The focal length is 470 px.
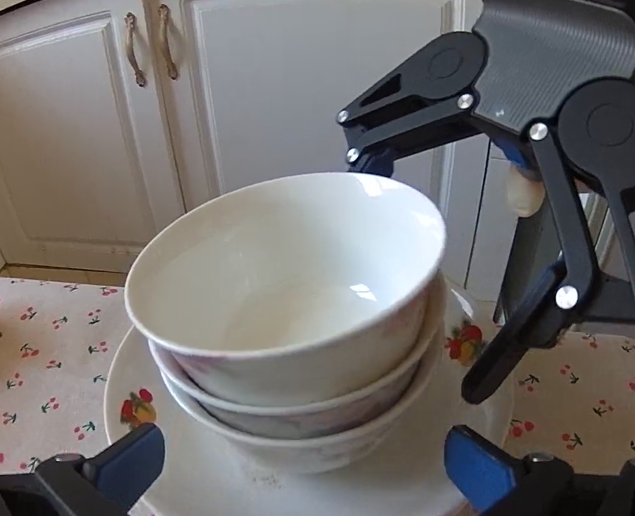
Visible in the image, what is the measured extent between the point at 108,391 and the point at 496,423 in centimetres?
16.9

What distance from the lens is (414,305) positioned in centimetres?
12.8

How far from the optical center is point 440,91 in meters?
0.19

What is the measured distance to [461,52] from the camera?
189mm

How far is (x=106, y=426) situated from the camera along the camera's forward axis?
0.17 meters

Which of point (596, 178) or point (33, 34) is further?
point (33, 34)

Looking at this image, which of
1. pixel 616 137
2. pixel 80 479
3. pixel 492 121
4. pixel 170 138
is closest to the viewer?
pixel 80 479

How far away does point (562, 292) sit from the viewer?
0.13 metres

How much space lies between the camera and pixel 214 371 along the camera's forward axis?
120mm

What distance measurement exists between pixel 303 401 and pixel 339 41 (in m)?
0.69

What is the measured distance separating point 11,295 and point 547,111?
37.7 cm

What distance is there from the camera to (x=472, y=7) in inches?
24.55

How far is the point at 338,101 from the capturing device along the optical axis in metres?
0.76

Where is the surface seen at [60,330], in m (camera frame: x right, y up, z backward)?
(-0.177, -0.046, -0.286)

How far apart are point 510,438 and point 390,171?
14.4 centimetres

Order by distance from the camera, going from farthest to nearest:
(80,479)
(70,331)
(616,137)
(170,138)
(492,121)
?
(170,138) → (70,331) → (492,121) → (616,137) → (80,479)

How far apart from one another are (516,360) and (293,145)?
0.73m

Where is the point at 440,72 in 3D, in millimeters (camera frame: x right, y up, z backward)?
(55, 84, -195)

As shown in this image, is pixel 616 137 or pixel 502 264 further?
pixel 502 264

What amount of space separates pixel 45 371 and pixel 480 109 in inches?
11.09

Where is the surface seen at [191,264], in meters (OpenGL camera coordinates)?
(-0.046, -0.002, -0.169)

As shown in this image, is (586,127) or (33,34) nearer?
(586,127)

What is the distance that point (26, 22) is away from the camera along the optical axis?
0.71m
